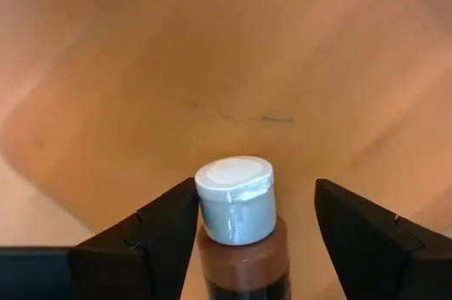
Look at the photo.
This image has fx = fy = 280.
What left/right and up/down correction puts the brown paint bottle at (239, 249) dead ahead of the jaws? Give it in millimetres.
Left: 8mm, down: 9mm.
